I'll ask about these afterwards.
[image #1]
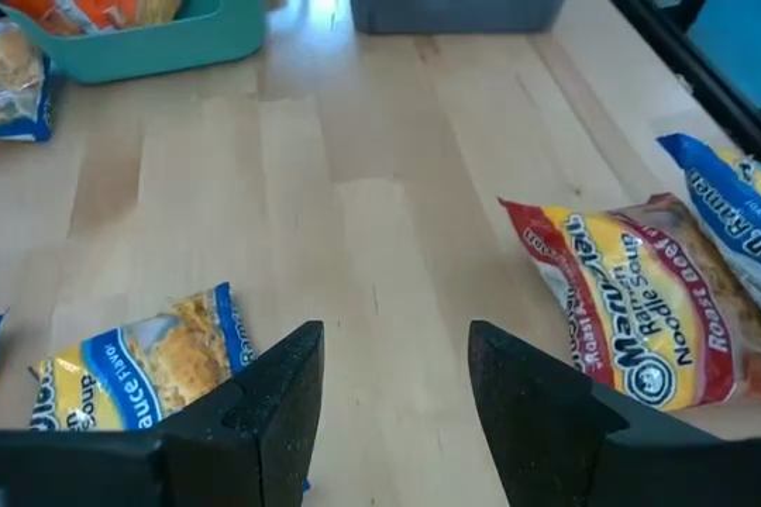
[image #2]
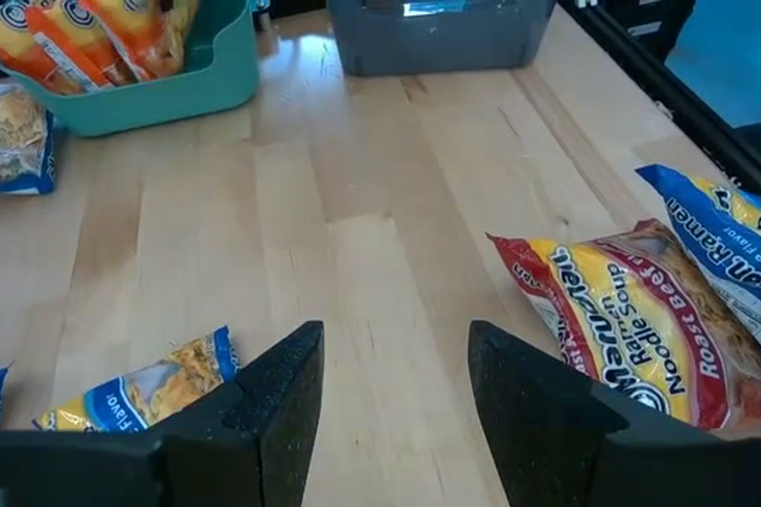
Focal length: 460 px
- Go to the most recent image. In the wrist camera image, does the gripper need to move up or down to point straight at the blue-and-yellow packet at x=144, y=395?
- Down
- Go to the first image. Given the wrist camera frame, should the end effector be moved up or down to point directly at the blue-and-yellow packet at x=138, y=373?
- Down
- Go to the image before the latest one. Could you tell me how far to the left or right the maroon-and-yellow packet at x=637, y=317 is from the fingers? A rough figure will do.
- 0.12 m right
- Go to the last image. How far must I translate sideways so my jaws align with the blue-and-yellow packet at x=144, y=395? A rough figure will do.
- 0.12 m left
